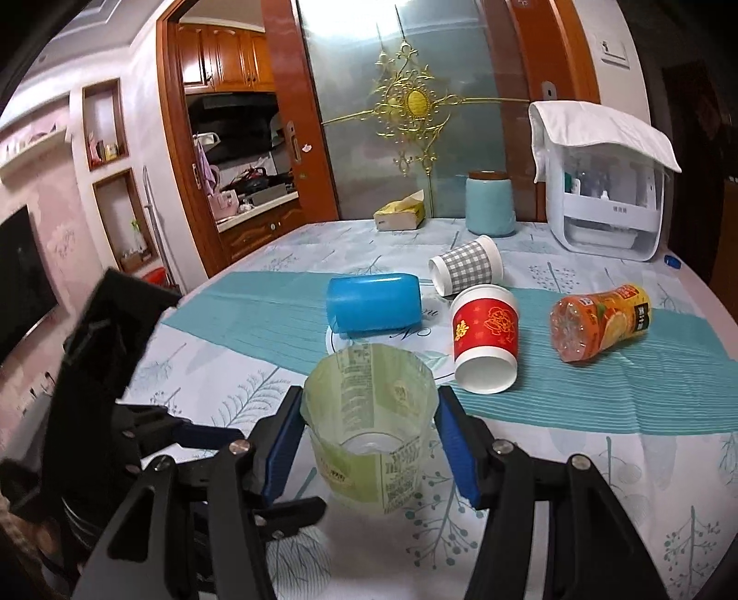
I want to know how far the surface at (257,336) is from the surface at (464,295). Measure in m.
0.270
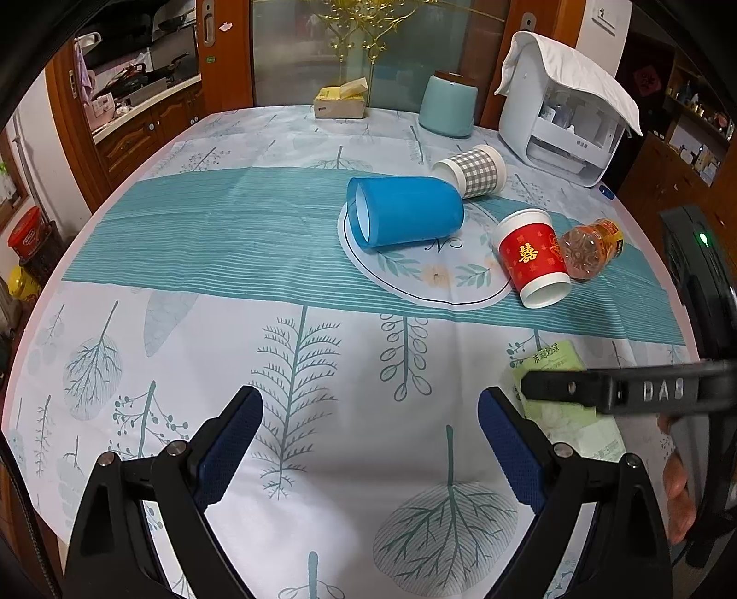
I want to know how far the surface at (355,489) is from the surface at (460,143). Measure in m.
0.572
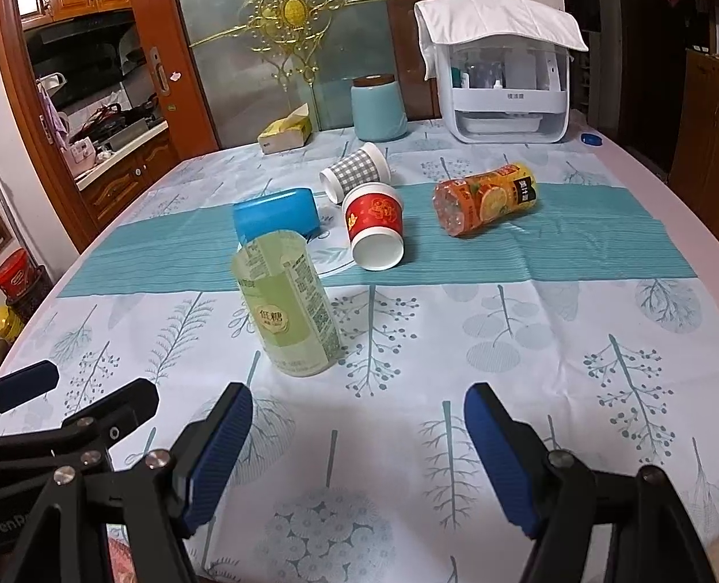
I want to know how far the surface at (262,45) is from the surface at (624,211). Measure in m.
0.862
